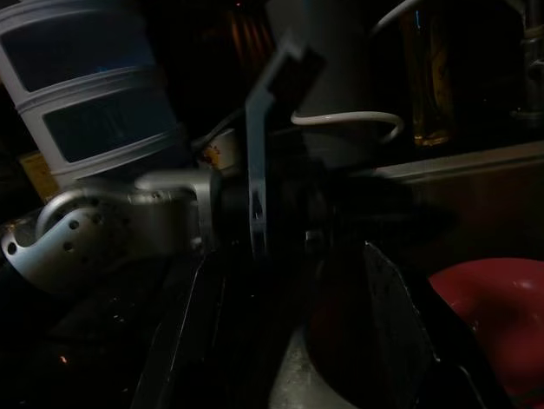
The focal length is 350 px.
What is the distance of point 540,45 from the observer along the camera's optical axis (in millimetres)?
409

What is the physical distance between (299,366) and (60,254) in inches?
6.28

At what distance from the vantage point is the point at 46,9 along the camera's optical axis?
453 millimetres

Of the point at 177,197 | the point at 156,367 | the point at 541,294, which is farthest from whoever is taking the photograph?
the point at 541,294

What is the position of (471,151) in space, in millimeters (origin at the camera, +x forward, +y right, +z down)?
(449, 254, -68)

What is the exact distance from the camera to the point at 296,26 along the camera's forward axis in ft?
1.450

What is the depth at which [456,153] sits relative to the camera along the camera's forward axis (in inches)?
17.94

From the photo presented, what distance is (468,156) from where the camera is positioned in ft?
1.469

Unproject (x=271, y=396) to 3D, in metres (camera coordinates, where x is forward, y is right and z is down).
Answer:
(0.203, -0.001, 0.109)

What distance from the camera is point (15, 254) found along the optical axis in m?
0.207

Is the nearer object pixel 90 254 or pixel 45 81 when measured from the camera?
pixel 90 254

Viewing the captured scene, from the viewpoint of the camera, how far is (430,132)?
19.00 inches

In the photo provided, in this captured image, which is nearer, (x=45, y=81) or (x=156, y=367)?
(x=156, y=367)

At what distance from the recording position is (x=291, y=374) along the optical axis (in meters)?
0.217

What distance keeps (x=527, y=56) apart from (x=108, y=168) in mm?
566

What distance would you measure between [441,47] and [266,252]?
0.405m

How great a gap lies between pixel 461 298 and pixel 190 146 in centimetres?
47.3

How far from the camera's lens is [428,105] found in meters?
0.468

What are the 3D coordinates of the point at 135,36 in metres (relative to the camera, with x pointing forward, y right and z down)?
(0.535, -0.209, -0.258)

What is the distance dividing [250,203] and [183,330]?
120 mm

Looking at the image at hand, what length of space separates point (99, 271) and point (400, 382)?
195 millimetres

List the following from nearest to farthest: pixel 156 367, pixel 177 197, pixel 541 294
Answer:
pixel 156 367
pixel 177 197
pixel 541 294
